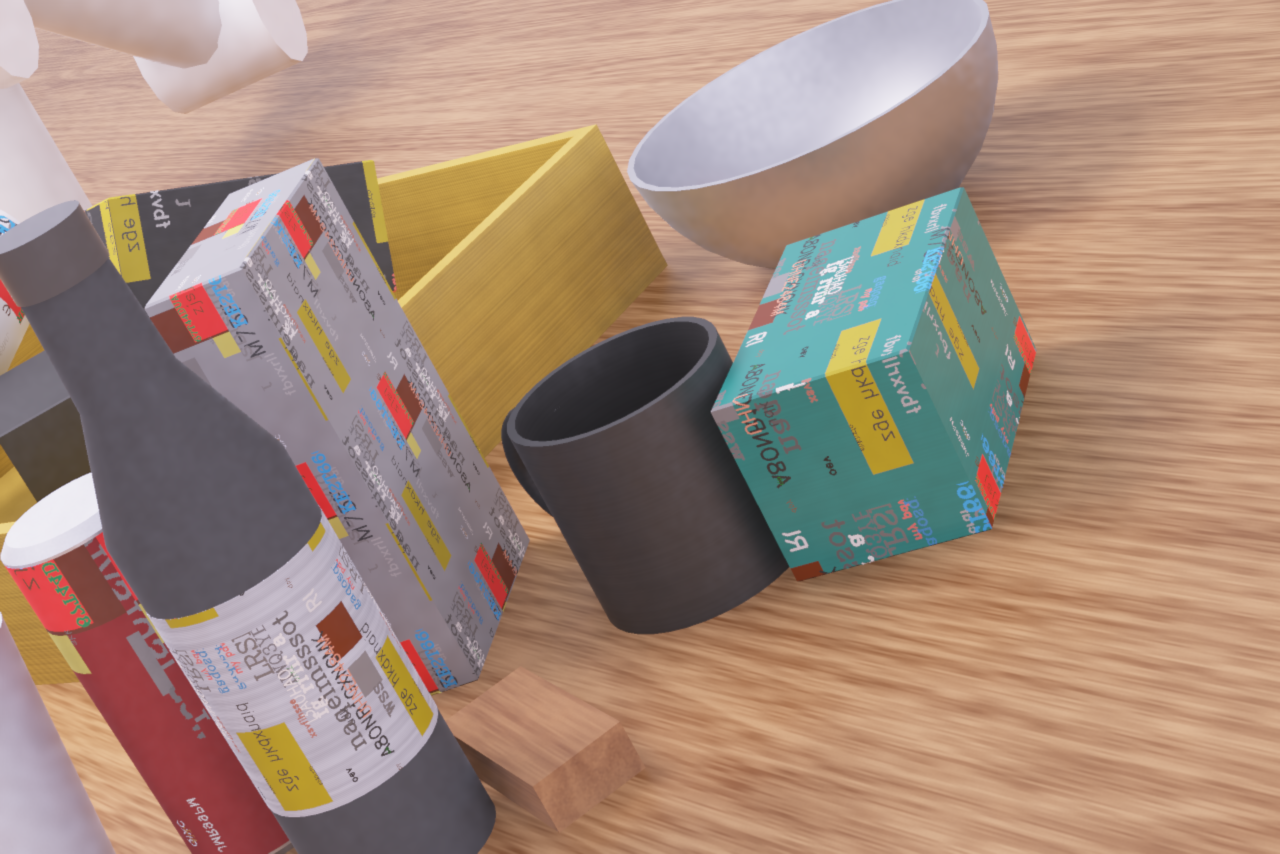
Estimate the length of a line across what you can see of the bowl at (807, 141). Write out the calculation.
Actual size ~ 15.4 cm
Edge pixels: (654, 210), (997, 58)
Size in pixels = sqrt((997 - 654)**2 + (210 - 58)**2) = 375 px
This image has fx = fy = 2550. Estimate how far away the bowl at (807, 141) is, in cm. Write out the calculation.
Depth = focal length * actual size / size in pixels = 2550 * 15.4 / 375 = 104.7 cm
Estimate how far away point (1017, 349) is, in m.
0.893
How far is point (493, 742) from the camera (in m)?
0.802
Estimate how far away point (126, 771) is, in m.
0.957
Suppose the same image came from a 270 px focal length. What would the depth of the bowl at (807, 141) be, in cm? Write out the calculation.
Depth = focal length * actual size / size in pixels = 270 * 15.4 / 375 = 11.1 cm
